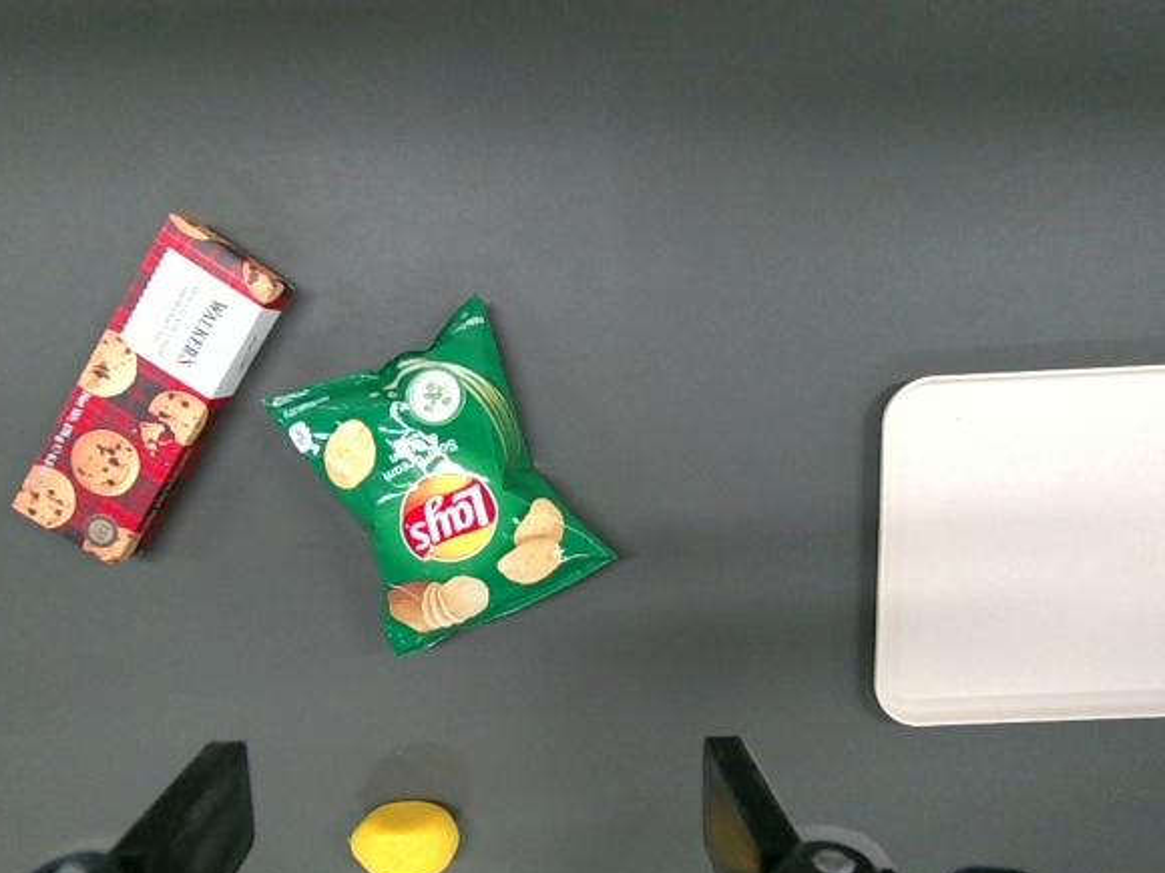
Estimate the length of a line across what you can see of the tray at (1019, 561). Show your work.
Physical size ≈ 25.6 cm
Edges: (1019, 374), (1019, 721)
Size in pixels = 721 - 374 = 347 px
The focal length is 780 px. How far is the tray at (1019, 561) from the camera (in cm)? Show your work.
Distance from the camera = focal length · physical size / size in pixels = 780 · 25.6 / 347 = 57.5 cm
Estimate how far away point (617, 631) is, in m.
0.569
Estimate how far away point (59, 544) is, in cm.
55.4
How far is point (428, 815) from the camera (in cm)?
57.6
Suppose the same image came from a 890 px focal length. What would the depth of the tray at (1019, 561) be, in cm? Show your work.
Distance from the camera = focal length · physical size / size in pixels = 890 · 25.6 / 347 = 65.7 cm
